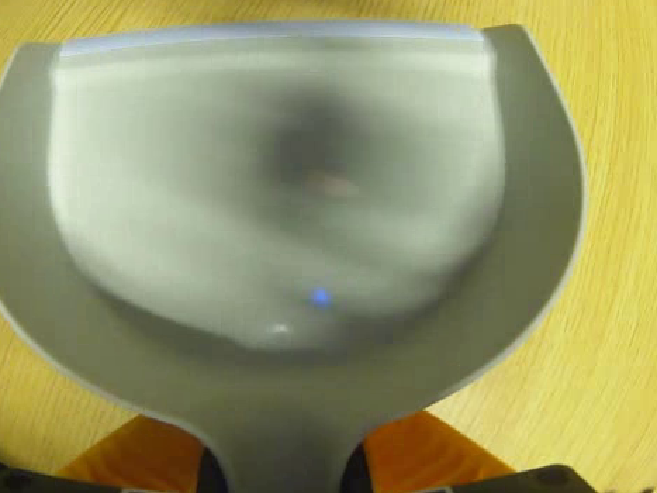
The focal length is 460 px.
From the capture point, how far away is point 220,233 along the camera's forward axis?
16.3 cm

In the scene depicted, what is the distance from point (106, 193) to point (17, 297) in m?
0.06

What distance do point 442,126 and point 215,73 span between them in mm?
92

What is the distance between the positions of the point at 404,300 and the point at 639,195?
5.41 inches

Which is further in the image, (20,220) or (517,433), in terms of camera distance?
(517,433)

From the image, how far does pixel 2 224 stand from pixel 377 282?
0.449 ft

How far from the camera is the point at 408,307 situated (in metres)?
0.16

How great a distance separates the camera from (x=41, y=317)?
120mm

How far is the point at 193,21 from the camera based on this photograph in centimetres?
17.8

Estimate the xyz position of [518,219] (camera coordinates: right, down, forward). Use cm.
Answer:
(7.1, -1.0, 15.7)

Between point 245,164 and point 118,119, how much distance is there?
56 millimetres

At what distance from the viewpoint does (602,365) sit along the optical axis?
176 millimetres

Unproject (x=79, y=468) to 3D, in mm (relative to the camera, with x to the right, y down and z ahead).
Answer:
(-58, 66, 87)

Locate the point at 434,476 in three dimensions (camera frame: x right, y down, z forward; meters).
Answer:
(0.026, 0.063, 0.092)

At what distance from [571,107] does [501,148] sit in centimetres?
6.0

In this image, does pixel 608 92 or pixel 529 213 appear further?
pixel 608 92

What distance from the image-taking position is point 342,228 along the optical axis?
166 millimetres

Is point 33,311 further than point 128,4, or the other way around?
point 128,4

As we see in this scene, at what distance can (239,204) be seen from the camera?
6.45 inches

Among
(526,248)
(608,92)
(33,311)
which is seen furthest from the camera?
(608,92)

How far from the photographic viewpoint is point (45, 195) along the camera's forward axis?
15.0cm

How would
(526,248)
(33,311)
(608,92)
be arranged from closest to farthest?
(33,311)
(526,248)
(608,92)

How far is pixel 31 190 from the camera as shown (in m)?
0.14
